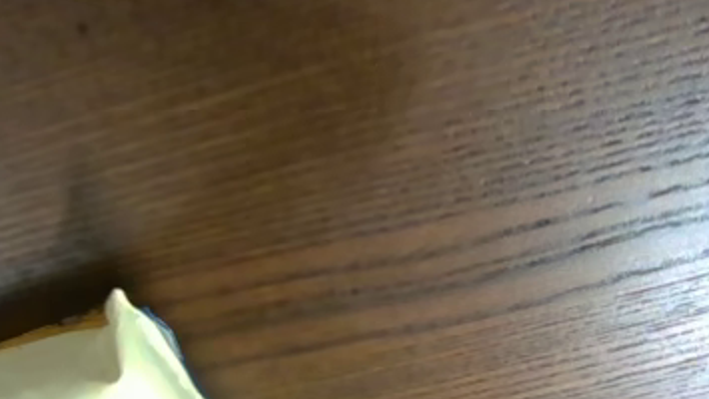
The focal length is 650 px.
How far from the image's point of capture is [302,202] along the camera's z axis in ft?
0.48

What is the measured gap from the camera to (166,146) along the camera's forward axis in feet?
0.46

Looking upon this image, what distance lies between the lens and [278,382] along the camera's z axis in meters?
0.16

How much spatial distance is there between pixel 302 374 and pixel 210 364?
23 mm

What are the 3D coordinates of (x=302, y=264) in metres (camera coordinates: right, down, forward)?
(-0.012, 0.015, 0.151)

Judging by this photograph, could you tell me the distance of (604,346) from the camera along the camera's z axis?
15.9 centimetres

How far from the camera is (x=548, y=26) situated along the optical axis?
0.13 metres

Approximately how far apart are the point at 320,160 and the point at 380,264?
0.03 metres

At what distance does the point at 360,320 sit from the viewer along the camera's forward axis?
15.7cm

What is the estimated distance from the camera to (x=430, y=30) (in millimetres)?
131

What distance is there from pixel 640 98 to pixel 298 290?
0.285ft

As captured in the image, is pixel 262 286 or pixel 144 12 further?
pixel 262 286

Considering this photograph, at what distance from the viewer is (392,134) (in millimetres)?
139

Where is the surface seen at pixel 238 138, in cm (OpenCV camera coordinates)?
(-2.5, -1.3, 14.0)

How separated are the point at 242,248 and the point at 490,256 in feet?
0.19

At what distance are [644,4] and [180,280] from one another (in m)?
0.12

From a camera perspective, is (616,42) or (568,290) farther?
(568,290)

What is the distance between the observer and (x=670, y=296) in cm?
15.3

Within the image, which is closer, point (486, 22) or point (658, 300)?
point (486, 22)

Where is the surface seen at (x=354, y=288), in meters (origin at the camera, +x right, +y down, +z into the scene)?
(0.000, 0.021, 0.154)

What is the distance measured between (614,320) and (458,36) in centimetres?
8.0
